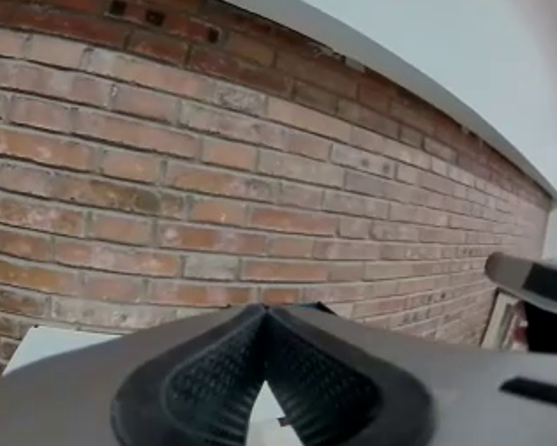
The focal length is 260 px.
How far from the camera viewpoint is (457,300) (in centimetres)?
109.9

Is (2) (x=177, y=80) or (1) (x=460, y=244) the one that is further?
(1) (x=460, y=244)

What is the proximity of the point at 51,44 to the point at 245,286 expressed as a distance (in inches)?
24.66

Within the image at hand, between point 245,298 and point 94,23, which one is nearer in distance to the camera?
point 94,23

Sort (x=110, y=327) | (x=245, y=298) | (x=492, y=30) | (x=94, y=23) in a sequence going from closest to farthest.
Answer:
(x=94, y=23) < (x=110, y=327) < (x=245, y=298) < (x=492, y=30)

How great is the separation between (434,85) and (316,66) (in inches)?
12.86

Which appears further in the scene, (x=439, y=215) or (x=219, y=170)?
(x=439, y=215)

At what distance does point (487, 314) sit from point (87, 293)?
187.8cm

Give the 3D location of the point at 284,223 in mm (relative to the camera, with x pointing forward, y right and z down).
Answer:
(606, 14, 1)

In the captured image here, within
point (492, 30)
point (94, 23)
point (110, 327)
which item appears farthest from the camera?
point (492, 30)

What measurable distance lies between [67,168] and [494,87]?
1295 millimetres

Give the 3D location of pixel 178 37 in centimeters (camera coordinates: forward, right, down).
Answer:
(41.6, -19.4, -35.4)

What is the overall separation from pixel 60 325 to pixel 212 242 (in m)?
0.354

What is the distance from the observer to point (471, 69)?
0.656 meters

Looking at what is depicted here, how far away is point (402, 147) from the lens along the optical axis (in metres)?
0.745

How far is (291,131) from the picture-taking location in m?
0.568

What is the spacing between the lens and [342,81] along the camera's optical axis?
0.603 m

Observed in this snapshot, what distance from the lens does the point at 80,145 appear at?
387 mm

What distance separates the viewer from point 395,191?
760mm

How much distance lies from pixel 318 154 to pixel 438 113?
549 mm

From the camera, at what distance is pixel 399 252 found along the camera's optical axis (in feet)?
2.692

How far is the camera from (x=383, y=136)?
699 millimetres

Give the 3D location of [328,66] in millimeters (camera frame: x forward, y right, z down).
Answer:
(575, 129, -381)
